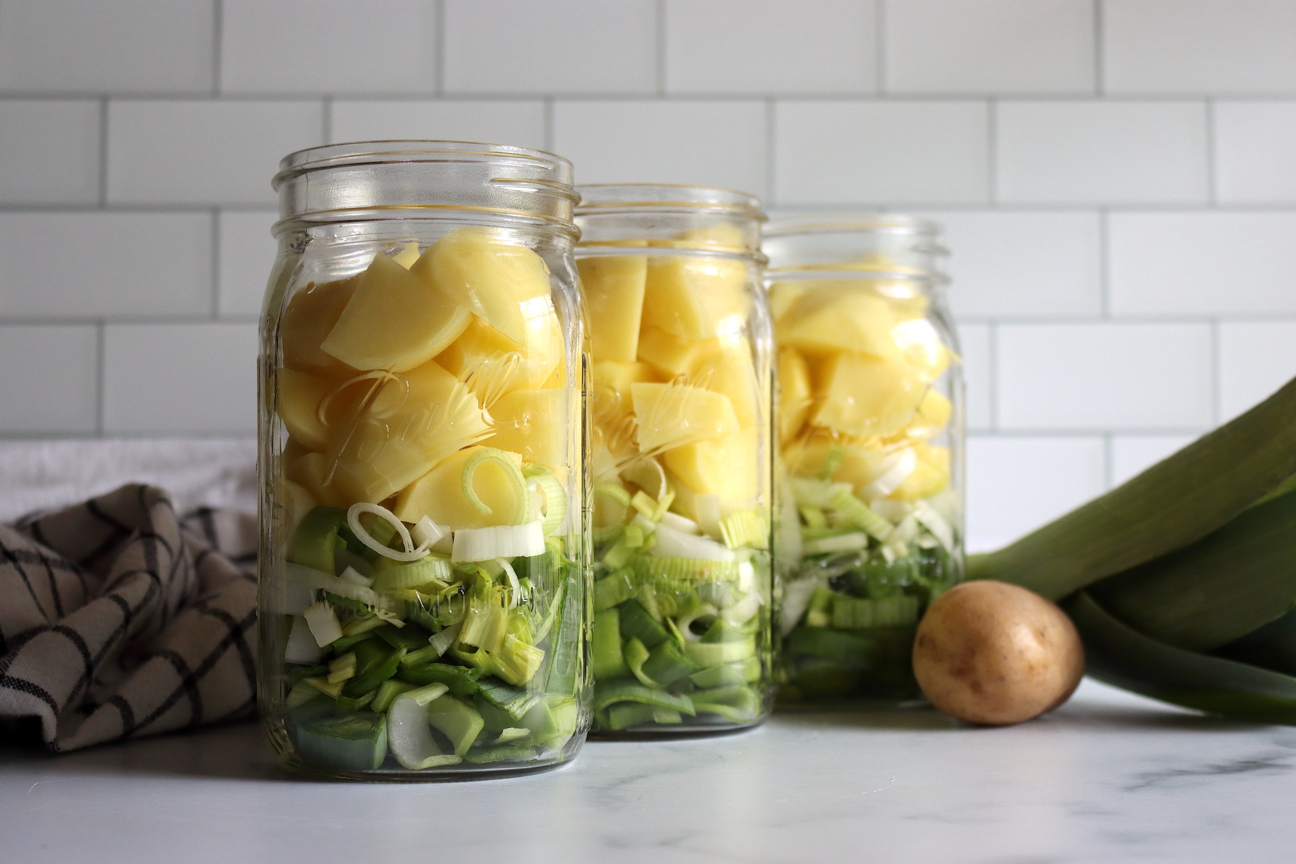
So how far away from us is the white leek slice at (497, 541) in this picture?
46.6 cm
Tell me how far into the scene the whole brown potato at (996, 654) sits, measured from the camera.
54.1 cm
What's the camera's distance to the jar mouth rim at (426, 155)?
48.5 cm
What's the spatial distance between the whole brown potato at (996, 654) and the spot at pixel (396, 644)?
19.7 cm
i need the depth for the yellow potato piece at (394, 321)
46.0 cm
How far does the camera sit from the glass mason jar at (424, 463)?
45.9 cm
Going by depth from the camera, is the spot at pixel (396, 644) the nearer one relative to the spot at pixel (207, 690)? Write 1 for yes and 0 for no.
1
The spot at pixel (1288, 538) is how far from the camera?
54.3 cm
